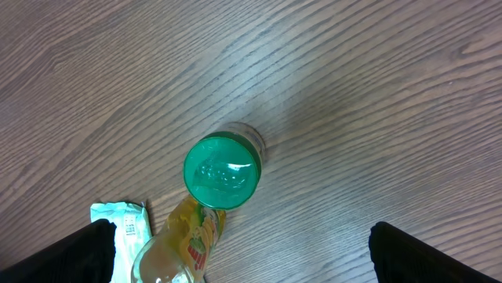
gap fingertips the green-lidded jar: 119 mm
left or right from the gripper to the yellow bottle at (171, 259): left
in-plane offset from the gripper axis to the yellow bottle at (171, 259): 65 mm left and 107 mm down
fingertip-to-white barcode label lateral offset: 145 mm left
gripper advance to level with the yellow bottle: 78 mm
